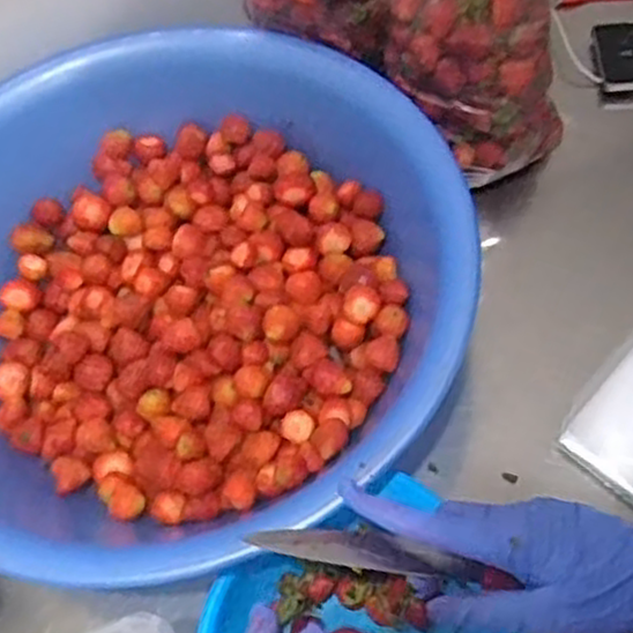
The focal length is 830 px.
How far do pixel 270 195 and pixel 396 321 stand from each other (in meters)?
0.15

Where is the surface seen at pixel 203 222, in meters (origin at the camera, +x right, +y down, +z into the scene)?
(-0.087, -0.074, 0.676)

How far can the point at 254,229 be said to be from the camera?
26.09 inches

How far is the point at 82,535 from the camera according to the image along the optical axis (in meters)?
0.56

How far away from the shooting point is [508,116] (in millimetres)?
637

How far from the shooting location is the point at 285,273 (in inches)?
25.33

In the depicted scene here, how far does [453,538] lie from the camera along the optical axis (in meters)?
0.39

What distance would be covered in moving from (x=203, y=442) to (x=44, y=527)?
10.7cm

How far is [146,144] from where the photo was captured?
69.4 cm

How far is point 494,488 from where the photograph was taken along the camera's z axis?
588mm

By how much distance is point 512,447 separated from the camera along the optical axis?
0.60m

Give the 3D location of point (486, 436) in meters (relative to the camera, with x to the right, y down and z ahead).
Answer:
(0.125, 0.088, 0.602)

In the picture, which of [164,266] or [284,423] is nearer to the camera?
[284,423]

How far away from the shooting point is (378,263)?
63.6 cm

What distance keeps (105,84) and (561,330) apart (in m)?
0.40

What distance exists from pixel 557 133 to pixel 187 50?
310mm

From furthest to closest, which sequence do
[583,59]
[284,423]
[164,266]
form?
[583,59], [164,266], [284,423]

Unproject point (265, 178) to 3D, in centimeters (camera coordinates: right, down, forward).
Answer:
(-3.9, -10.9, 67.2)

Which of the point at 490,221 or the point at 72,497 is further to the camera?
the point at 490,221

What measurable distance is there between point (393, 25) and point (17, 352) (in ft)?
1.21

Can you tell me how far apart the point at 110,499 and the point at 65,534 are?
0.04 meters

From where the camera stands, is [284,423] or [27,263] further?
[27,263]

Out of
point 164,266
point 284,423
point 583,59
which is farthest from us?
point 583,59
